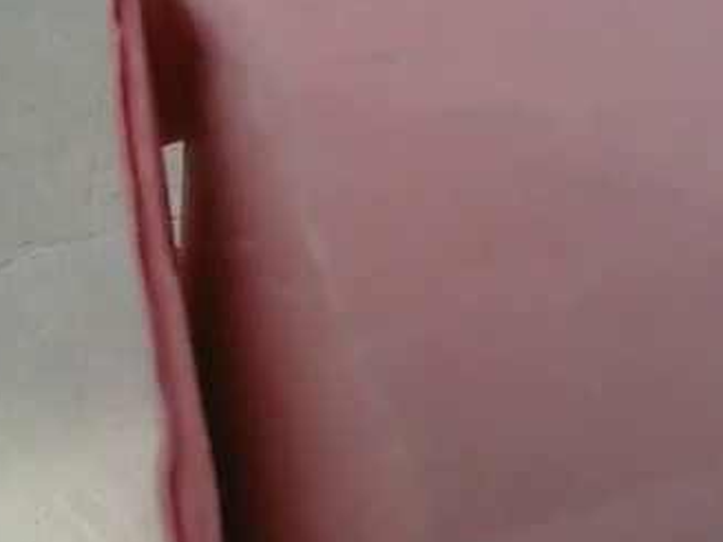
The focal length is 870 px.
Depth estimate for the point at column 27, row 78, please. 11.9 cm
Say the depth of the point at column 51, row 3. 12.0 cm
What is the distance between the camera and the point at column 60, row 248? 12.3 cm
i need the depth for the point at column 120, row 509 12.9 cm
